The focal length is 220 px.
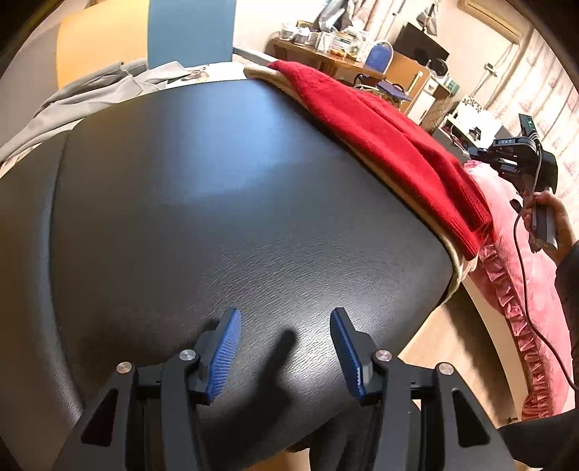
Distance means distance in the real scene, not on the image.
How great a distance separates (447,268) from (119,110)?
580 millimetres

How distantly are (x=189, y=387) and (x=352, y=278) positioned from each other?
0.16 metres

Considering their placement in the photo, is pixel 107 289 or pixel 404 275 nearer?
pixel 107 289

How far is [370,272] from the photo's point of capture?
197 millimetres

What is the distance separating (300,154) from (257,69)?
1.078 feet

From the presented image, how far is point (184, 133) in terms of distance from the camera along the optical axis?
24.1 centimetres

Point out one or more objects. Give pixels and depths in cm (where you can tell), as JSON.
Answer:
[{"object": "bare black counter", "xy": [217, 217], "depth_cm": 18.9}, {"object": "pink frilled cover", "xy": [514, 260]}]

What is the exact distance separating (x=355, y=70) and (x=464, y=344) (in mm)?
1482

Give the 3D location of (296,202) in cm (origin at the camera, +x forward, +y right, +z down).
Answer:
(21.8, 1.2, -4.8)

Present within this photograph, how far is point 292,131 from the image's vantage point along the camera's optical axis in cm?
28.8

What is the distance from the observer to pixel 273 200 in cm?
21.3

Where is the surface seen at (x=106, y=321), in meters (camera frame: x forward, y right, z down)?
(0.122, -0.137, 0.054)

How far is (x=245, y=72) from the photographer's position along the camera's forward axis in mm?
407

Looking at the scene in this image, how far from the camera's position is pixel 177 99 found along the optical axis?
0.959 feet

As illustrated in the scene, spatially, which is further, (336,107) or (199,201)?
(336,107)

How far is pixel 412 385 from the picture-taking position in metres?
0.06

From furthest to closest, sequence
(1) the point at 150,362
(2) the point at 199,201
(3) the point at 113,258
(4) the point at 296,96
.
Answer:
1. (4) the point at 296,96
2. (2) the point at 199,201
3. (3) the point at 113,258
4. (1) the point at 150,362

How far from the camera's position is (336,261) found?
19.4 centimetres
